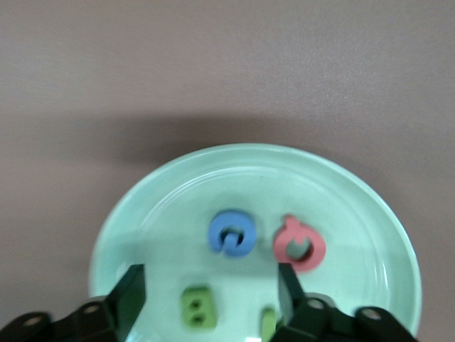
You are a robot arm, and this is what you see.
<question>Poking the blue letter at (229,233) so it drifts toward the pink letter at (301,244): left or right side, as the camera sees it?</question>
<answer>left</answer>
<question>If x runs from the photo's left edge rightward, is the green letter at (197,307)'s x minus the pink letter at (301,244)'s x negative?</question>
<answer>yes</answer>
